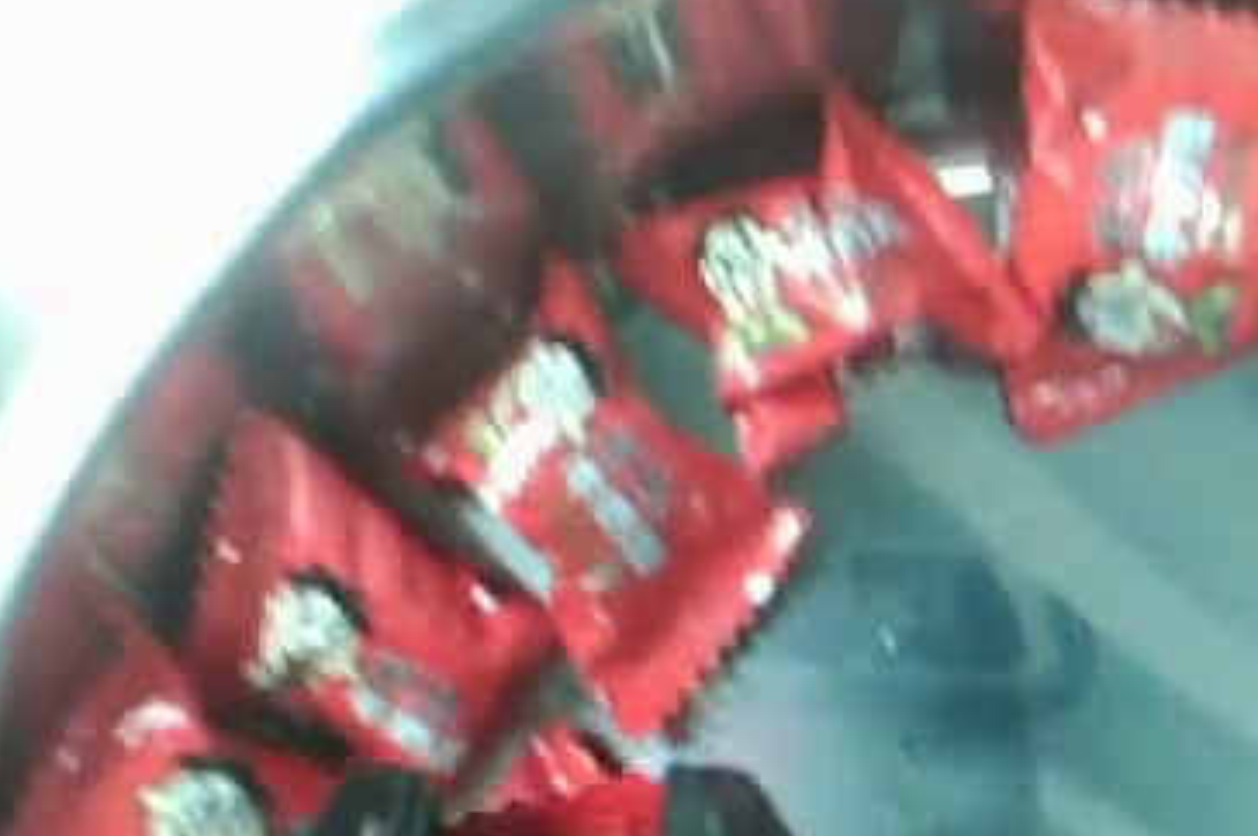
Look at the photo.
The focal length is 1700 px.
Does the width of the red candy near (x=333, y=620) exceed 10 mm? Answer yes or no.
yes
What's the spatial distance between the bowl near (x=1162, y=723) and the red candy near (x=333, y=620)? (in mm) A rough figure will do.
82 mm
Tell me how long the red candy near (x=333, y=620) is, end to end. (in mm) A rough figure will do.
33 mm
